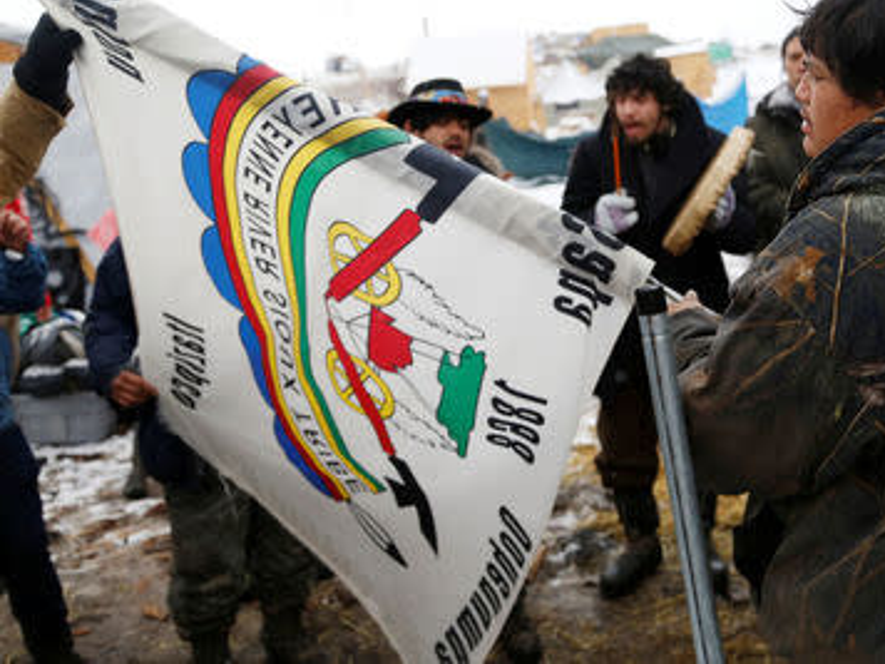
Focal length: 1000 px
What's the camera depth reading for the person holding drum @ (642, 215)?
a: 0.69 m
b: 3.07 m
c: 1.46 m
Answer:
b
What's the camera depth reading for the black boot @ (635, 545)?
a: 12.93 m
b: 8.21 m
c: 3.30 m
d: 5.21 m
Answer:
c
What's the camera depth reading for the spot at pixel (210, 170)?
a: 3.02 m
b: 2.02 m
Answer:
b
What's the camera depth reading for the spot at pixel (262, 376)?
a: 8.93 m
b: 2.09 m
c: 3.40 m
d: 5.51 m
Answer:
b
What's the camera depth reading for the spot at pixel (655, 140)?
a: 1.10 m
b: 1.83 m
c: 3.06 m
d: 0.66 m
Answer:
c
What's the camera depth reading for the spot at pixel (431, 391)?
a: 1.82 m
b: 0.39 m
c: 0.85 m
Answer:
a
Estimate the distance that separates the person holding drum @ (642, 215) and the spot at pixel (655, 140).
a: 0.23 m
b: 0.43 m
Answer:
a
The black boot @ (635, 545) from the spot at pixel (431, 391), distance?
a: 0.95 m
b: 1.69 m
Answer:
b
